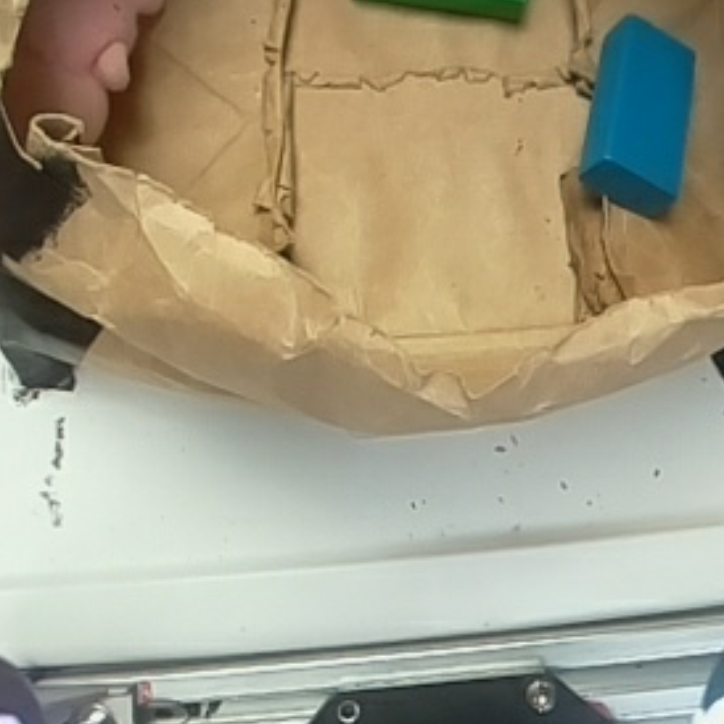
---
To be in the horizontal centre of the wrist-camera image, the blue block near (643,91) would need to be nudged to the left.
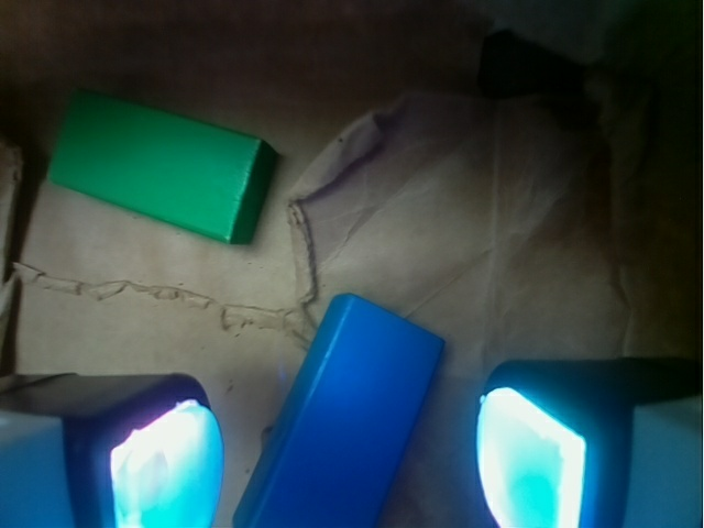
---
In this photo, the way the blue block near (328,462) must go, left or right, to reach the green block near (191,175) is left.
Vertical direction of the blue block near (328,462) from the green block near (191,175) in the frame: down
